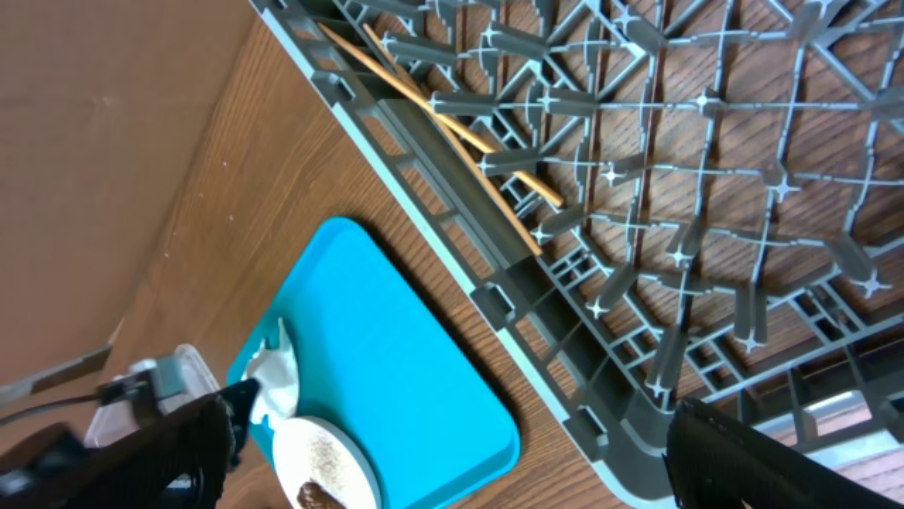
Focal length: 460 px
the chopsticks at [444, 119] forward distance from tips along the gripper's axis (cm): 29
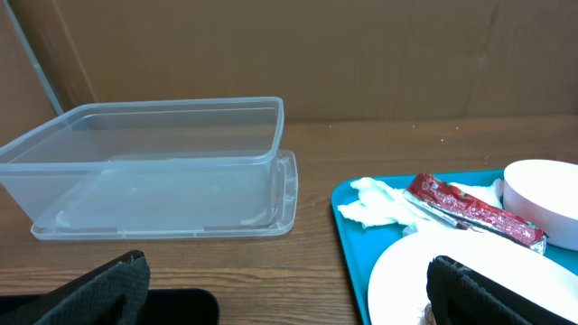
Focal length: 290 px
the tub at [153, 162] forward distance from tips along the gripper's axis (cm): 19
